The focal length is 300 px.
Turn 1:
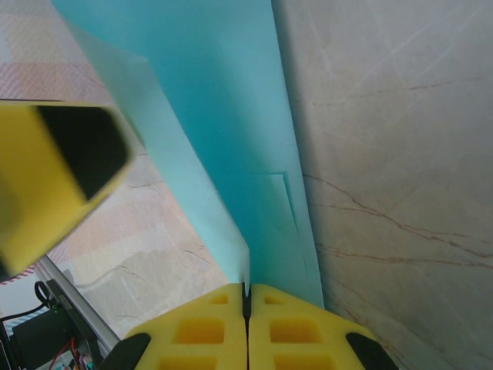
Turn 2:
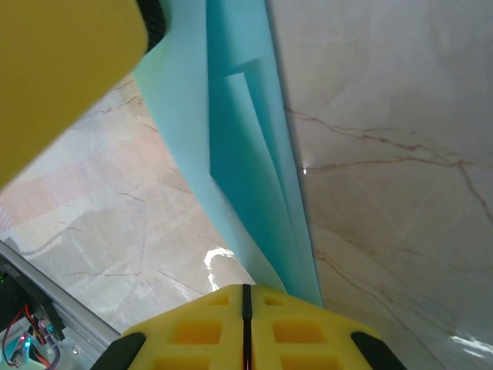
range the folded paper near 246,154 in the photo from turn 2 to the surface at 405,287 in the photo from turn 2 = 0.047 m
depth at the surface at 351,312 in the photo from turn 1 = 0.081 m
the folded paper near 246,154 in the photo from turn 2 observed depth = 0.076 m
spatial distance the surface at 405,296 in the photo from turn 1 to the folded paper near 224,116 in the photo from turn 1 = 0.067 m
